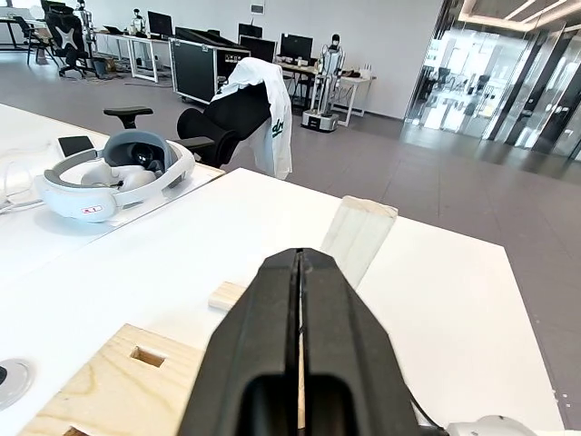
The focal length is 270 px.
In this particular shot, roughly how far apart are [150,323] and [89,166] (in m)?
0.299

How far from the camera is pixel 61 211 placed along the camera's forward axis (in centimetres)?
40.2

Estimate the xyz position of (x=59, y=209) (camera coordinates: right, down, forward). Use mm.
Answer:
(-346, -42, 401)

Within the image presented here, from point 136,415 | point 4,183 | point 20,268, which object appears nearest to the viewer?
point 136,415

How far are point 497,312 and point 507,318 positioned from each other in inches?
0.53

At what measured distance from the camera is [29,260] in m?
0.346

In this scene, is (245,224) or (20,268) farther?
(245,224)

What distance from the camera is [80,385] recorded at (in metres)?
0.229

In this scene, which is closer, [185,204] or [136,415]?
[136,415]

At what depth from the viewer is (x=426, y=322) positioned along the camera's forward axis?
38.7 cm

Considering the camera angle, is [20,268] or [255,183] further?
[255,183]

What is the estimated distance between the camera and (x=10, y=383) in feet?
0.778

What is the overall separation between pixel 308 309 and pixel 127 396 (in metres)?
0.242

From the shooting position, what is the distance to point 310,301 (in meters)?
0.066

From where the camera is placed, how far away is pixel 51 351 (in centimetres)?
26.6

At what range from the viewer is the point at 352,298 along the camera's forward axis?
0.225 feet

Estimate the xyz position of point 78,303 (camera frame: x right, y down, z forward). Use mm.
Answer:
(-246, 74, 311)

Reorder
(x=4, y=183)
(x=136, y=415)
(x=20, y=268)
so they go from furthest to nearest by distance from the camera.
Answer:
(x=4, y=183) → (x=20, y=268) → (x=136, y=415)

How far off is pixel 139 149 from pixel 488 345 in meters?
0.636

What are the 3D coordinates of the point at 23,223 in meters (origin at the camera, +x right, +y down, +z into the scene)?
(-0.392, -0.020, 0.392)

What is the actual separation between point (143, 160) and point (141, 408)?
414 mm

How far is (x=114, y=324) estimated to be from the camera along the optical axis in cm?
30.0

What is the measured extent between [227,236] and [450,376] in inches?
14.30
